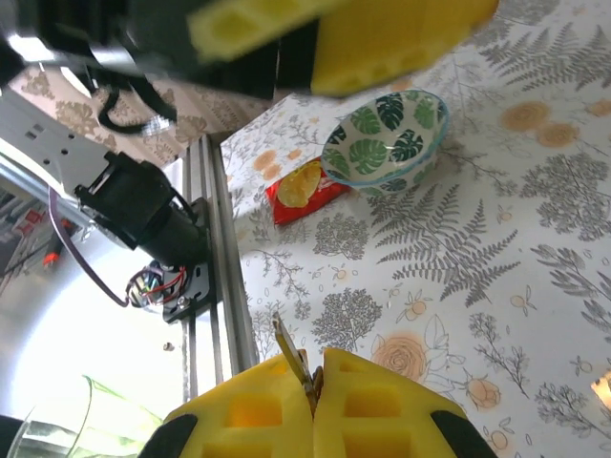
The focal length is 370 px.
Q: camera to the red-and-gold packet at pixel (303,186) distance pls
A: roughly 16.6 inches
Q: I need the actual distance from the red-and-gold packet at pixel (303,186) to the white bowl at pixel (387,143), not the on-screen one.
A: roughly 4.0 inches
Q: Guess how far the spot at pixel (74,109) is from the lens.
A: roughly 24.6 inches
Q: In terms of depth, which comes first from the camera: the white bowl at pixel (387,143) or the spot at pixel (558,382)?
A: the spot at pixel (558,382)
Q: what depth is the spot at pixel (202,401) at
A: roughly 2.7 inches
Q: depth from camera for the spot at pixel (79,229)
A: roughly 29.4 inches
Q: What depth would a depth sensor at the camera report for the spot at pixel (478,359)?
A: roughly 9.4 inches
